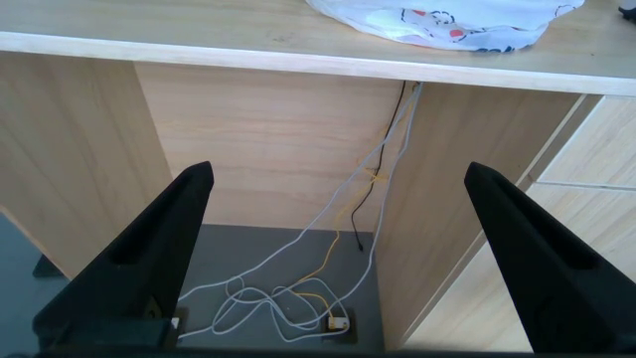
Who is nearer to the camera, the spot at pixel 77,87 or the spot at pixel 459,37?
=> Going with the spot at pixel 459,37.
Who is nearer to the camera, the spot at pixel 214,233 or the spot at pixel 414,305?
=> Going with the spot at pixel 414,305.
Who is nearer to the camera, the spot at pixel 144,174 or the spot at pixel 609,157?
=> Going with the spot at pixel 609,157.
